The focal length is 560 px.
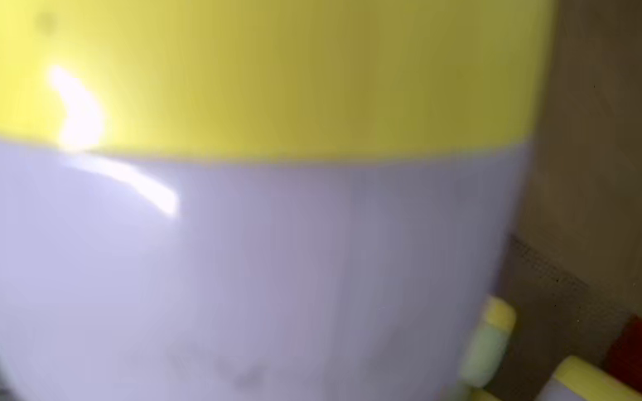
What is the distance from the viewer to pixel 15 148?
0.148 feet

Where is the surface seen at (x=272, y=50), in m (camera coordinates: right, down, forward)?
(-0.004, -0.010, 0.043)

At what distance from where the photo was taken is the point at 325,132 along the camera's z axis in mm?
45

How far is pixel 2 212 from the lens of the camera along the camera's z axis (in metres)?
0.047

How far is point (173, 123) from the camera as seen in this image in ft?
0.140

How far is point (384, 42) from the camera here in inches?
1.82

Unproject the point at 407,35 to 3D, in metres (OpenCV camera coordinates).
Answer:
(0.006, -0.011, 0.047)

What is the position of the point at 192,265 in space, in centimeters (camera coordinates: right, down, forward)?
(-1.1, 0.5, 4.4)

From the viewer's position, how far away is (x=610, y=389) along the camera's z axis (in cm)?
22.0

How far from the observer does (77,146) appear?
0.142 ft

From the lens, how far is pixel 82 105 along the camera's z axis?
0.043m

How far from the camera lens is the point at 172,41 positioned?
0.138 feet
